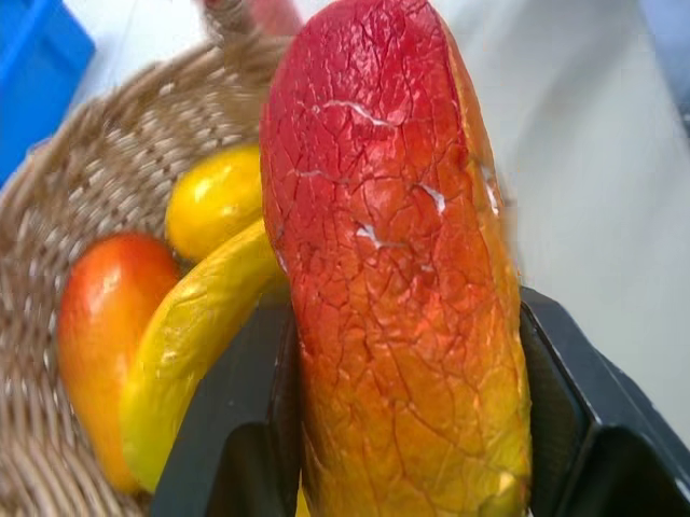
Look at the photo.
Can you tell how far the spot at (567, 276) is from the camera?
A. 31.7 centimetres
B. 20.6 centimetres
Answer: B
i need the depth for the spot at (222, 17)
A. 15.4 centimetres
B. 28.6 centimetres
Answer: A
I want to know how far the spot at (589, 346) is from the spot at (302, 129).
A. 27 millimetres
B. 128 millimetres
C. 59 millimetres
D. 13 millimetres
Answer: C
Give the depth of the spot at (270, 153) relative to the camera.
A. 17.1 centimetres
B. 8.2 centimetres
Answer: B
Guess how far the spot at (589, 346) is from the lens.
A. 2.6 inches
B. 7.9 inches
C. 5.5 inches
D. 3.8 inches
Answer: A
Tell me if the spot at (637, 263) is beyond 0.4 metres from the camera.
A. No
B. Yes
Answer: A
